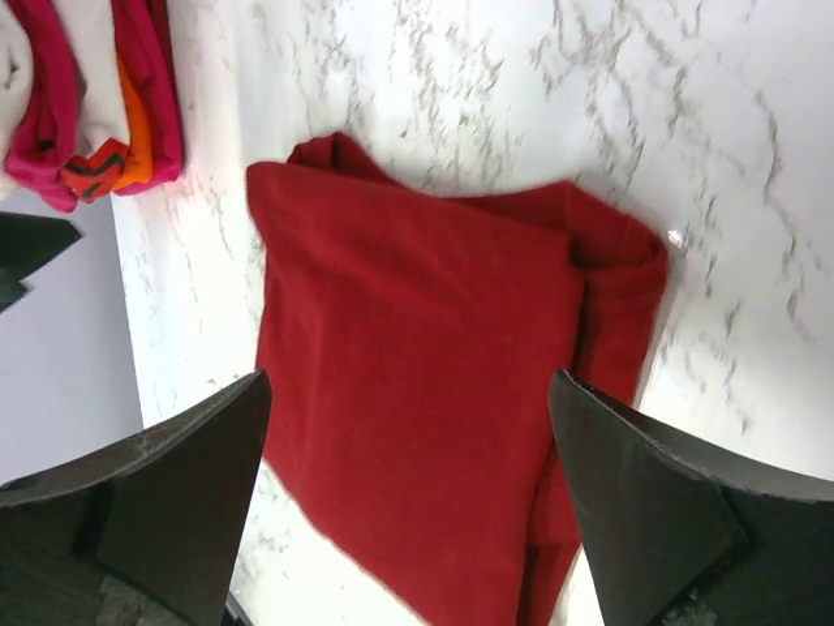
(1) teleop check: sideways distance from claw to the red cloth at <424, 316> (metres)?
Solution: 0.006 to the right
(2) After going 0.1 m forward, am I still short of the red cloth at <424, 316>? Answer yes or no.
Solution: No.
